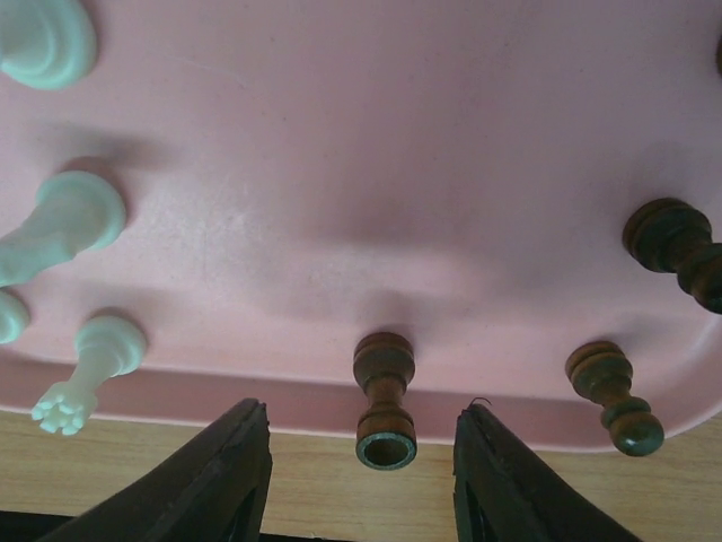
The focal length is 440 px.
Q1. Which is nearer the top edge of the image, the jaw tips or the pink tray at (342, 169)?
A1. the pink tray at (342, 169)

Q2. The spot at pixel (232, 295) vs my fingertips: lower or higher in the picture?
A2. higher

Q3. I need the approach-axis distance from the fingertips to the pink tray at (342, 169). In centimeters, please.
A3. 2.4

